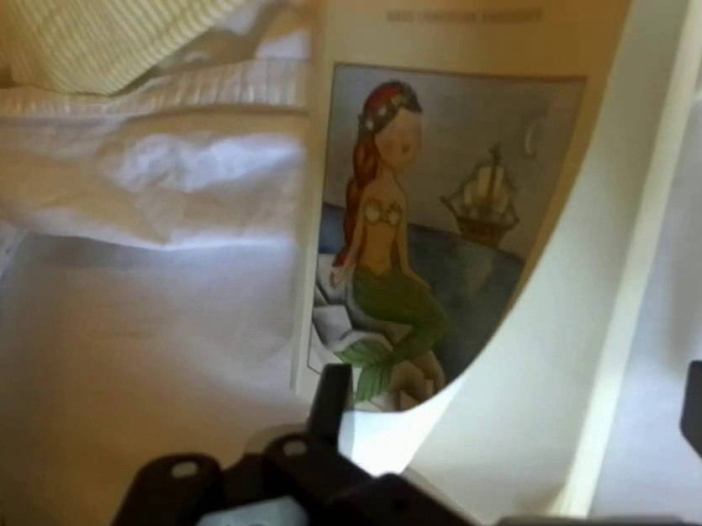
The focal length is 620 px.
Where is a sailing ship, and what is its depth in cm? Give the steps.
Pixel: (480, 204)
Edge pixels: (460, 231), (512, 180)
Apparent size = √((512 - 460)² + (231 - 180)²) = 73 px
Real size ≈ 2.1 cm
Depth = focal length × real size / apparent size = 620 × 2.1 / 73 = 17.8 cm
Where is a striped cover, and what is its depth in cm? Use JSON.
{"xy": [54, 44], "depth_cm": 36.1}
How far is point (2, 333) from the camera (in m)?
0.57
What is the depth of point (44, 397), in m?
0.50
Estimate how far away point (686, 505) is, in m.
0.17
